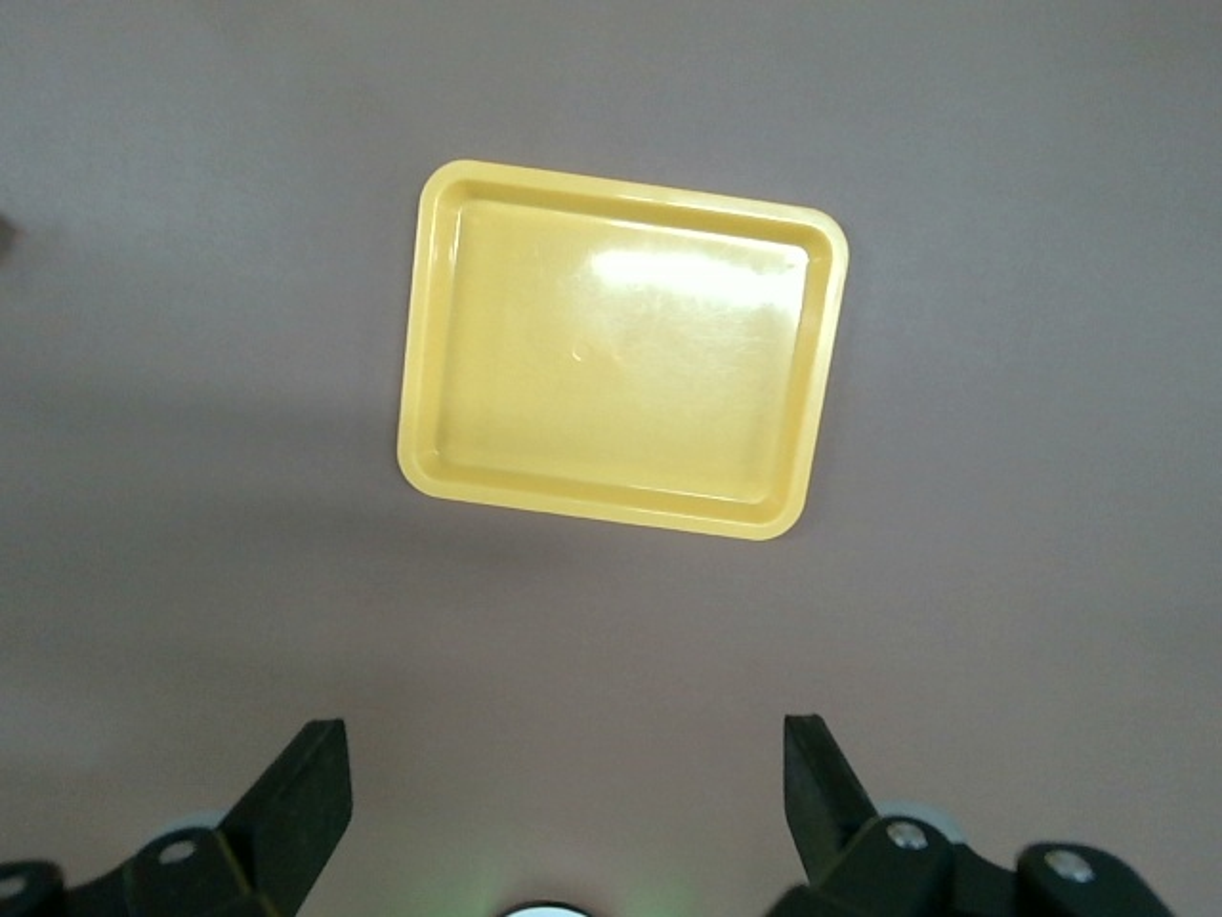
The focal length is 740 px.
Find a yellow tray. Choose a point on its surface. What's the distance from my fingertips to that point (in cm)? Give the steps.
Where the fingertips would meet: pixel (567, 730), depth ~ 16.4 cm
Yellow tray: pixel (621, 339), depth ~ 60.5 cm
Ahead = object depth - fingertip depth = 60.5 - 16.4 = 44.1 cm
Right of the fingertips ~ 1.6 cm
Down from the fingertips ~ -16.0 cm
Total distance = sqrt(ahead**2 + right**2 + down**2) = sqrt(44.1**2 + 1.6**2 + (-16.0)**2) = 46.9 cm
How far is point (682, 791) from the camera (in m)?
0.669
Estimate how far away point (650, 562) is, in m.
0.633
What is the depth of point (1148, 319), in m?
0.590
